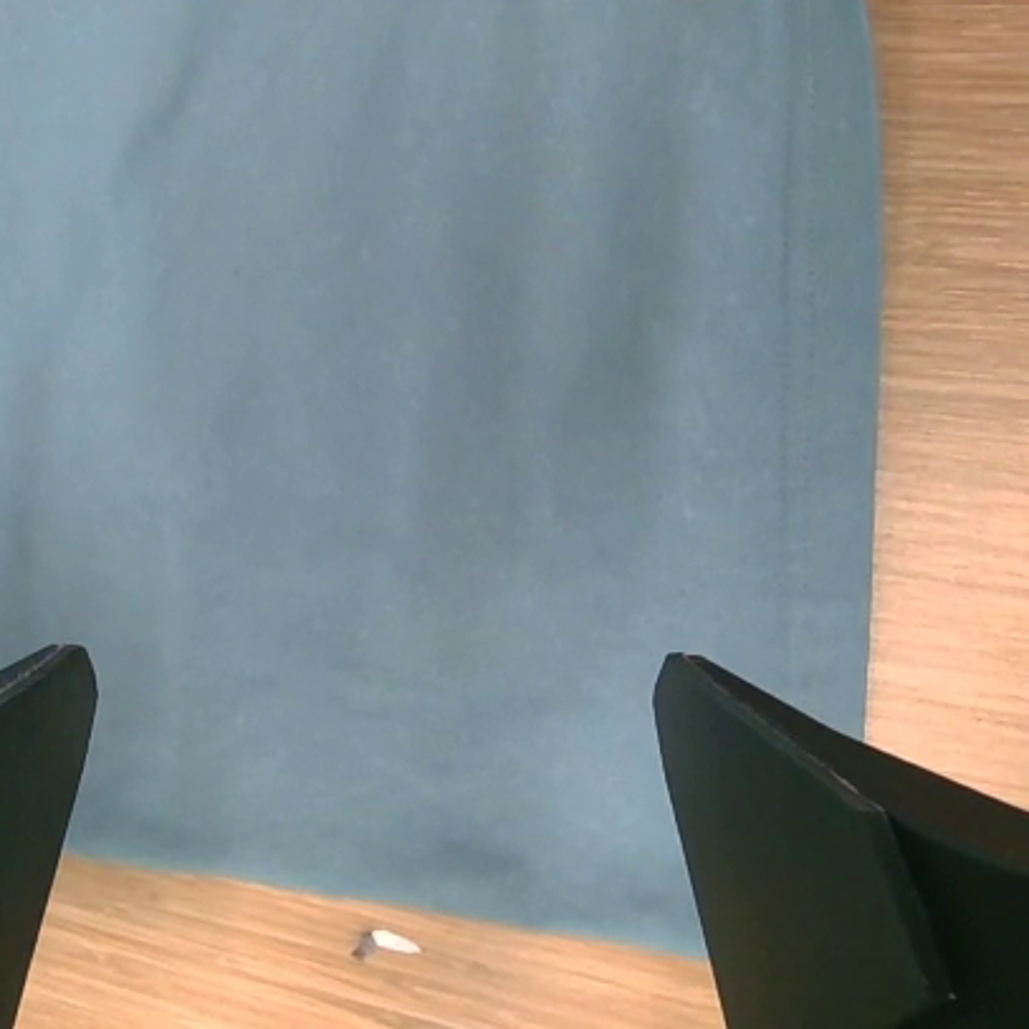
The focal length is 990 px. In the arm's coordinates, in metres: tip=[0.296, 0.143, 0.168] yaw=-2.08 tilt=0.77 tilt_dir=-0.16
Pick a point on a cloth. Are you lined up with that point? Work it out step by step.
Cloth: pixel (350, 337)
Spot straight below the gripper: (536, 532)
Gap right in the image ≈ -0.058 m
Gap up in the image ≈ 0.057 m
Image right, in the arm's axes = (cos(yaw), sin(yaw)) = (cos(-2.08), sin(-2.08)) = (-0.487, -0.873)
Image up, in the arm's axes = (-sin(yaw), cos(yaw)) = (0.873, -0.487)
Move = gap right × image right + gap up × image up = -0.058 × (-0.487, -0.873) + 0.057 × (0.873, -0.487) = (0.078, 0.023) m
New position = tip + move = (0.296, 0.143) + (0.078, 0.023) = (0.374, 0.166) m
Distance to move = √(0.078² + 0.023²) = 0.081 m
Lined up (within 0.02 m)? 0.081 ≥ 0.02, so no
